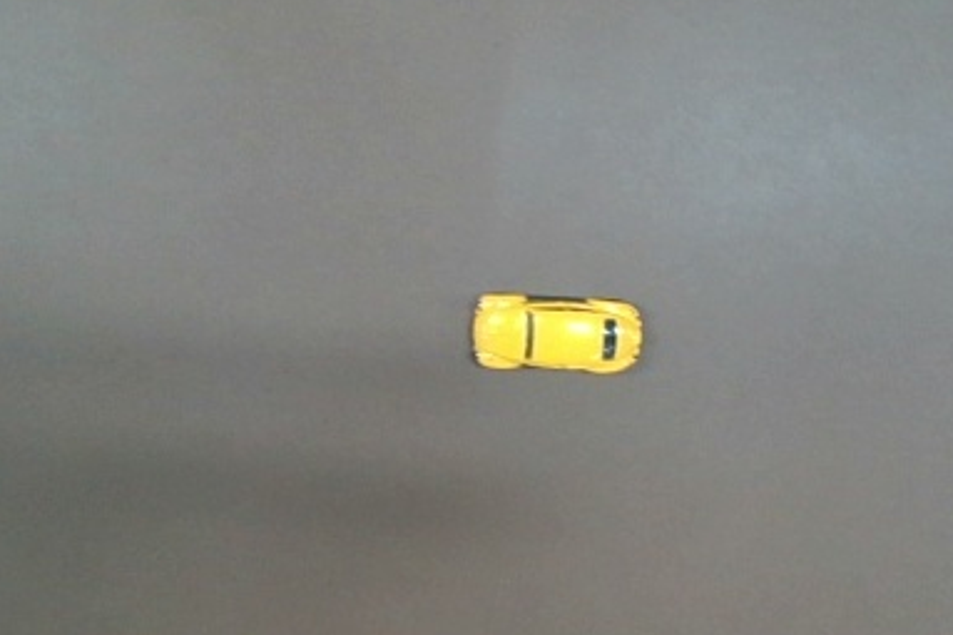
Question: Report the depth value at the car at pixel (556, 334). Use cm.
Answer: It's roughly 58.6 cm from the lens.

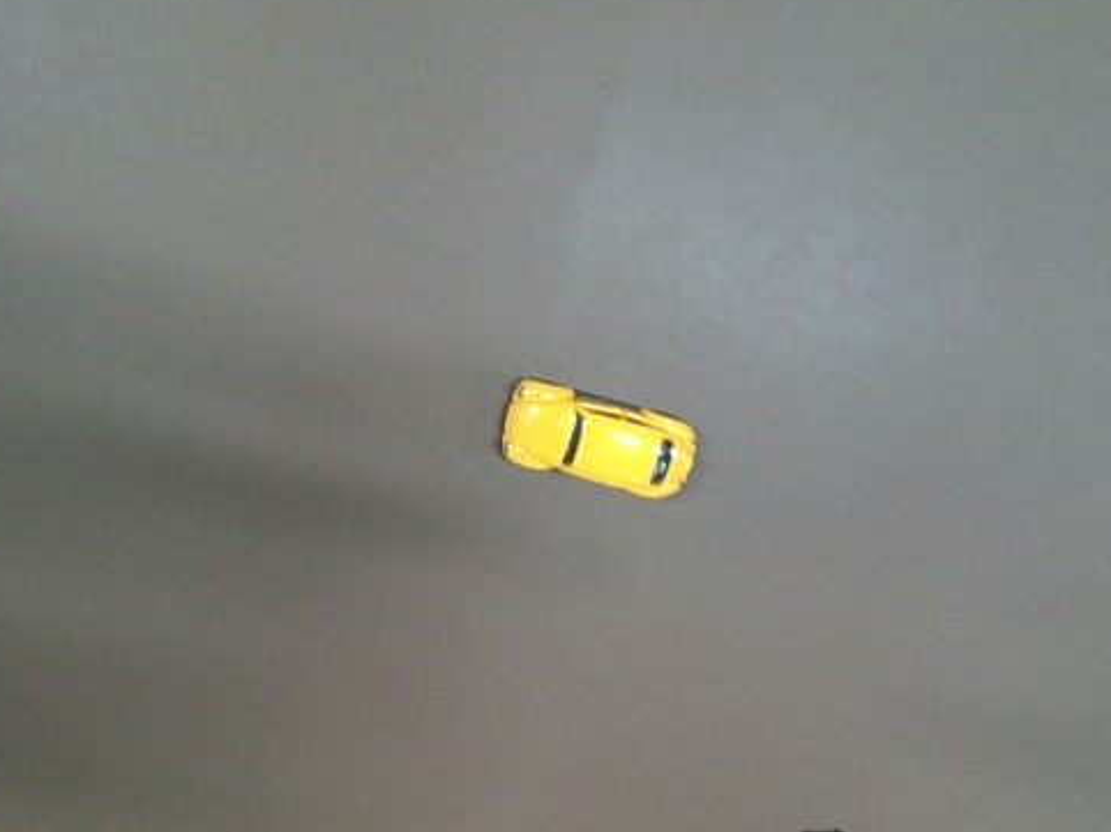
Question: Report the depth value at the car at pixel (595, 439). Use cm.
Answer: It's roughly 46.5 cm from the lens.

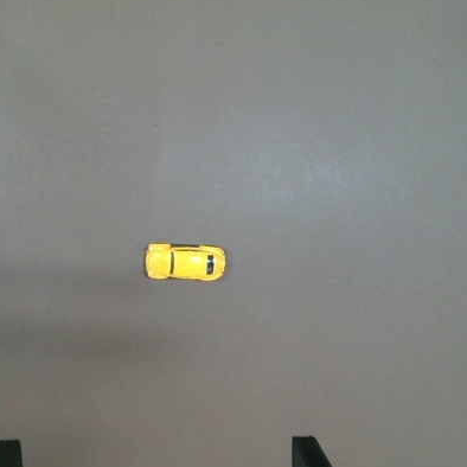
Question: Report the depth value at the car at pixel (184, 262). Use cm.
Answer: It's roughly 58.7 cm from the lens.

